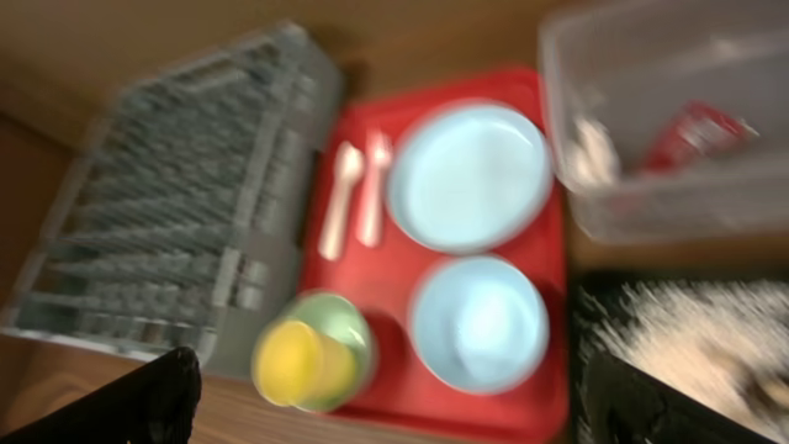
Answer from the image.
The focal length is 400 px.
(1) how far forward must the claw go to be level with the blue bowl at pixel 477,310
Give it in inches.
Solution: 10.0 inches
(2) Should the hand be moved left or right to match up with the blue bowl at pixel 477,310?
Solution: Right
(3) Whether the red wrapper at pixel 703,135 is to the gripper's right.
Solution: Yes
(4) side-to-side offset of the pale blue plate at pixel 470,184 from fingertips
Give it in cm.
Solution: Right: 8.9 centimetres
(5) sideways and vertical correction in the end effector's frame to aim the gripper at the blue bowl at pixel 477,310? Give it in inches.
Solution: Right: 3.3 inches and down: 6.9 inches
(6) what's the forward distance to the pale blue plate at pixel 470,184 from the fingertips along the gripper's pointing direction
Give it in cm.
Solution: 36.4 centimetres
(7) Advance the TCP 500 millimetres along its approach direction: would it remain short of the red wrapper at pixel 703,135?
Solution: No
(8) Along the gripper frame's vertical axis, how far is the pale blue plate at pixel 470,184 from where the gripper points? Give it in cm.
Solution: Down: 8.1 centimetres
